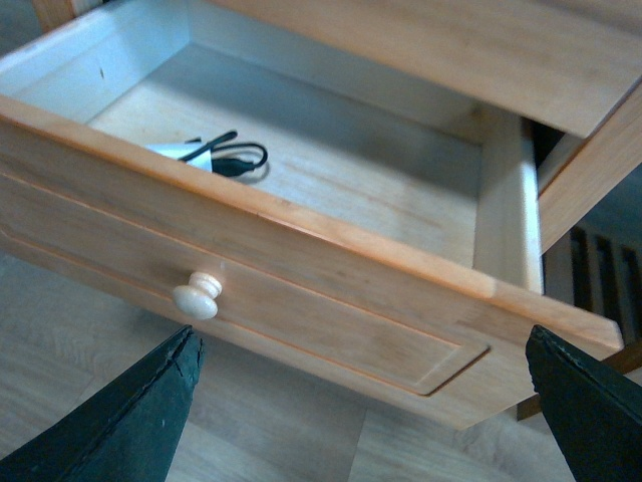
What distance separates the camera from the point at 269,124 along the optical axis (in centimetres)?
37.1

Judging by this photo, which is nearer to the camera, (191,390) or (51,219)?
(191,390)

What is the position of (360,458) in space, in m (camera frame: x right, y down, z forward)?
(0.048, 0.261, 0.487)

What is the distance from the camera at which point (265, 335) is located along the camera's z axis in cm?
25.0

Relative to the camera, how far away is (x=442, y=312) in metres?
0.178

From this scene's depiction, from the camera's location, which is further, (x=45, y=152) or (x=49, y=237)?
(x=49, y=237)

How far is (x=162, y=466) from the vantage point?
8.2 cm

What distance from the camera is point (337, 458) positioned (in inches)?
18.99

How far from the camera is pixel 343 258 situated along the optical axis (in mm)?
171

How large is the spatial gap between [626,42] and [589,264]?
57.6 centimetres

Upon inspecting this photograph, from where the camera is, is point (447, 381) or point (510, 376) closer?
point (510, 376)

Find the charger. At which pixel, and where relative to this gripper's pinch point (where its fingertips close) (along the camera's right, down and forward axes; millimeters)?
(186, 153), offset (-110, -92, 198)

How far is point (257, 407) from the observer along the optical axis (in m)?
0.502

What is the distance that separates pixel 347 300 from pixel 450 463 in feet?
1.396

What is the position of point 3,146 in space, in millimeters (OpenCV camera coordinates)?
(-152, -47, 188)

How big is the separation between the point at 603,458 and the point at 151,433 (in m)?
0.087

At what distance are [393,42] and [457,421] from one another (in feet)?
0.795

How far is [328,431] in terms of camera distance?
499mm
